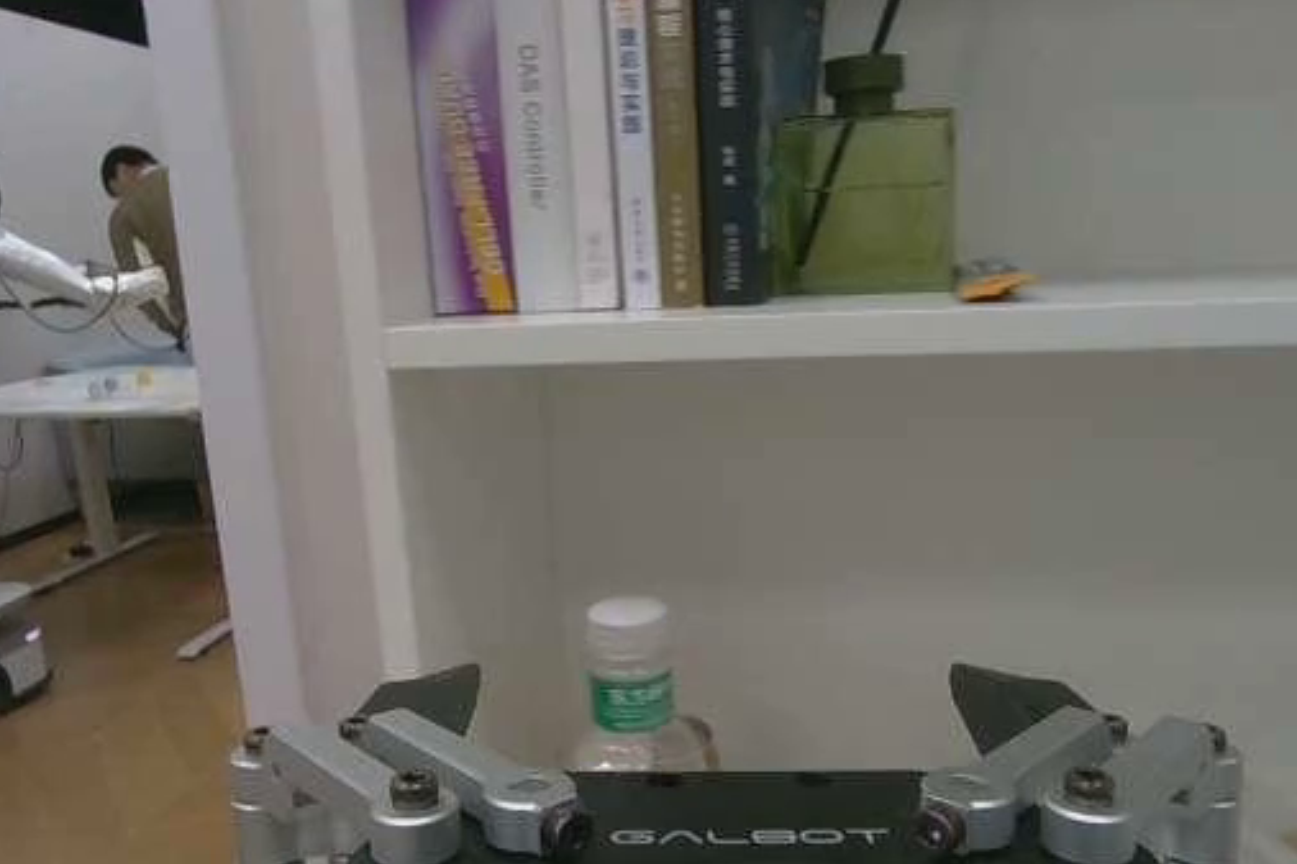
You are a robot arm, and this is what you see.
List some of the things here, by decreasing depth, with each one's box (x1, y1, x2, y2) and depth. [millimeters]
1. green glass diffuser bottle: [772, 54, 956, 295], 505 mm
2. clear plastic bottle: [572, 597, 710, 772], 484 mm

